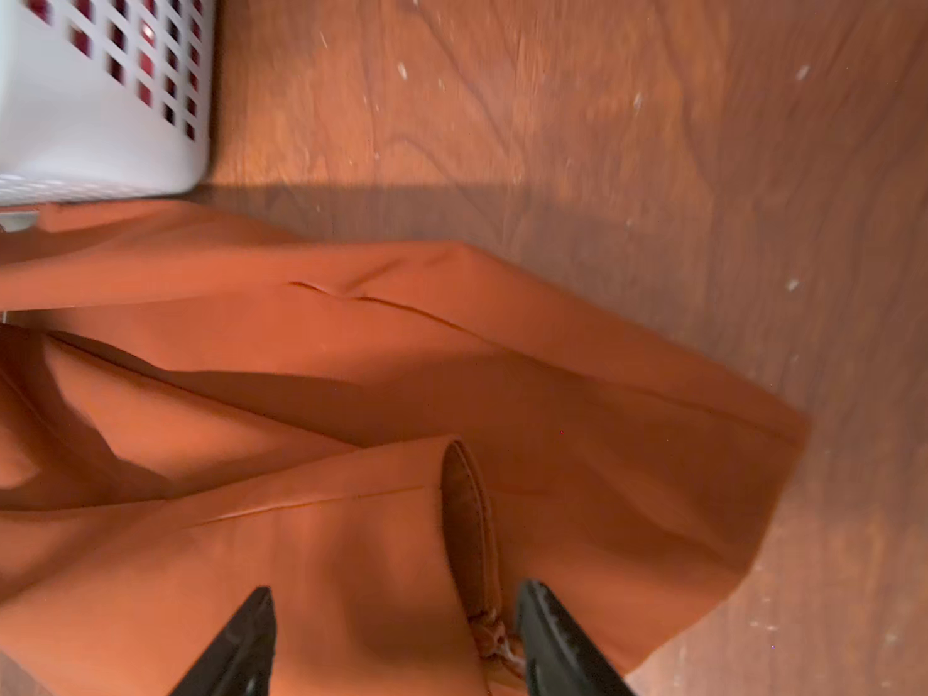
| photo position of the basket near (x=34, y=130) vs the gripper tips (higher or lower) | higher |
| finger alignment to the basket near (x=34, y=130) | left 0.11 m, up 0.09 m |
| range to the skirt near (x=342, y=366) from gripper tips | 0.10 m |
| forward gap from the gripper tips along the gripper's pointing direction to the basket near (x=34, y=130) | 0.08 m |
